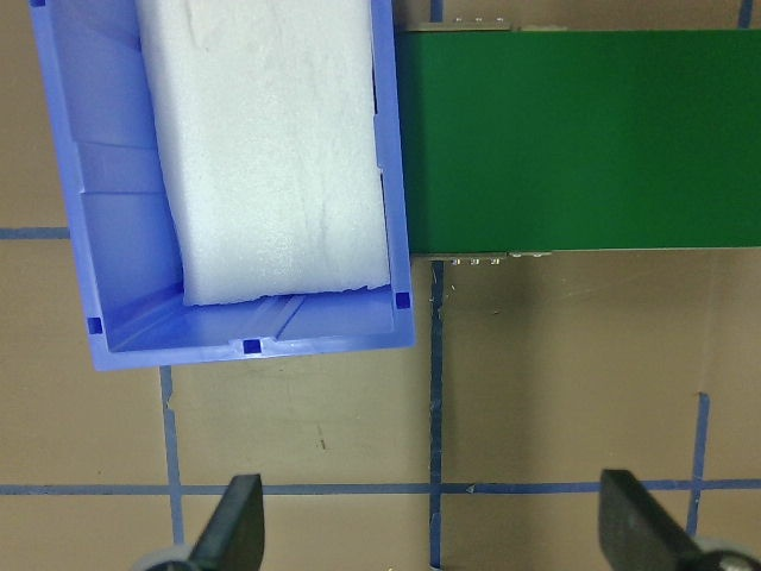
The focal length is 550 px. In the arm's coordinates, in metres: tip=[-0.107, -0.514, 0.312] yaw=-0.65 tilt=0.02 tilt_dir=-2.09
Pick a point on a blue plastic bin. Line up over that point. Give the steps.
Blue plastic bin: at (140, 326)
Spot straight below the gripper: (405, 343)
Offset right in the picture ≈ -0.179 m
Offset up in the picture ≈ 0.004 m
Picture right, in the arm's axes = (cos(yaw), sin(yaw)) = (cos(-0.65), sin(-0.65)) = (0.796, -0.605)
Picture up, in the arm's axes = (-sin(yaw), cos(yaw)) = (0.605, 0.796)
Move = offset right × picture right + offset up × picture up = -0.179 × (0.796, -0.605) + 0.004 × (0.605, 0.796) = (-0.140, 0.111) m
Goal = tip + move = (-0.107, -0.514) + (-0.140, 0.111) = (-0.247, -0.403) m
Length of the move = √((-0.140)² + 0.111²) = 0.179 m
Lined up before moving (within 0.02 m)? 0.179 ≥ 0.02, so no
